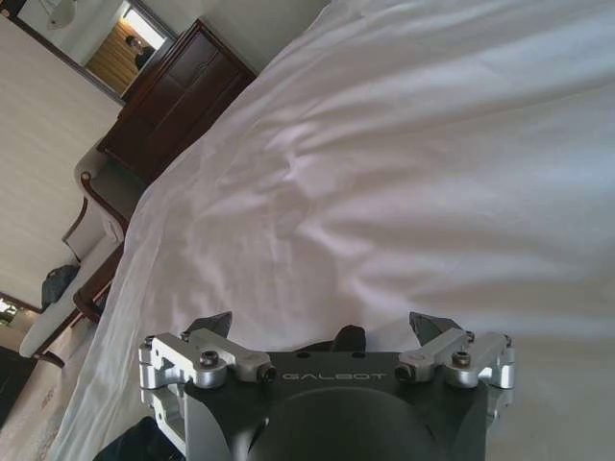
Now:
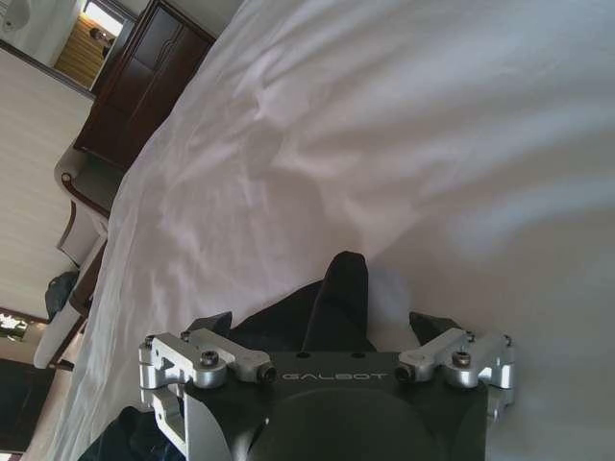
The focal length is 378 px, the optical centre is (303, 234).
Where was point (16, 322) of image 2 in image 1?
[7, 306]
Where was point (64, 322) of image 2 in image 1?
[57, 314]
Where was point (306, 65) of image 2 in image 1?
[336, 149]
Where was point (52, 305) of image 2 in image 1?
[47, 296]
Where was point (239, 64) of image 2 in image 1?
[275, 120]
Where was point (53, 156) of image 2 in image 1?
[74, 152]
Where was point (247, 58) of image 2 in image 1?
[283, 117]
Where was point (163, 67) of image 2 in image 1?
[194, 86]
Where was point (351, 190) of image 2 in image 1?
[362, 273]
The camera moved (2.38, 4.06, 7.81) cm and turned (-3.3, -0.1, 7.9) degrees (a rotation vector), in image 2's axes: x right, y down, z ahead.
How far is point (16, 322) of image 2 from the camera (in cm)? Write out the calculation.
Match in image 1: (7, 306)
Lens distortion: small
Without the rotation = (7, 306) rotated by (3.3, 0.1, -7.9) degrees = (23, 323)
Shift in x = 23 − 16 = 7 px, too small to triangulate
Depth by eye ≈ 415.3 cm
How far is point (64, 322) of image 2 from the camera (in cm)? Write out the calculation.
Match in image 1: (57, 314)
Lens distortion: small
Without the rotation = (57, 314) rotated by (3.3, 0.1, -7.9) degrees = (73, 324)
Shift in x = 73 − 64 = 9 px, too small to triangulate
Depth by eye ≈ 310.2 cm
